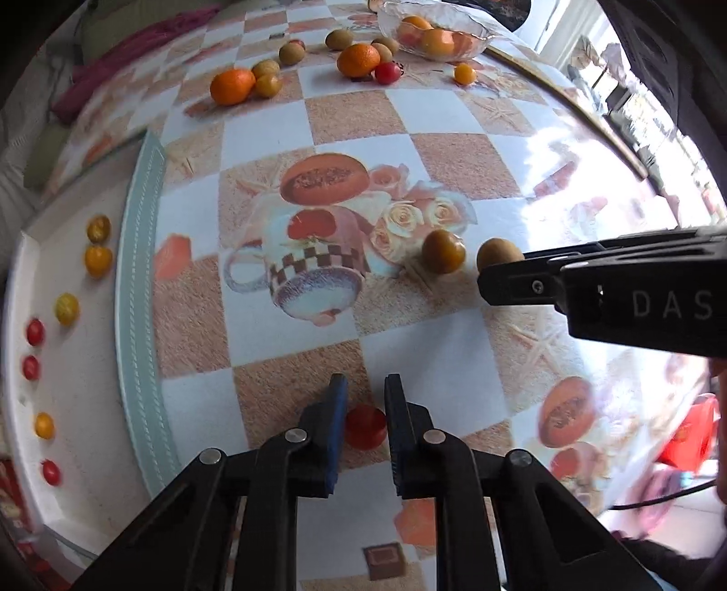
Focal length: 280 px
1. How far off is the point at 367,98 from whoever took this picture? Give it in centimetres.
17.5 centimetres
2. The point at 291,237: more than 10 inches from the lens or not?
No
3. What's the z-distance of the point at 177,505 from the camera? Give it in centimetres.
4.7 centimetres
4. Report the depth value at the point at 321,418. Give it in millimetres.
89 millimetres
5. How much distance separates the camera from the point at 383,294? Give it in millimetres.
139 millimetres
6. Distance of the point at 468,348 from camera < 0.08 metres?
No
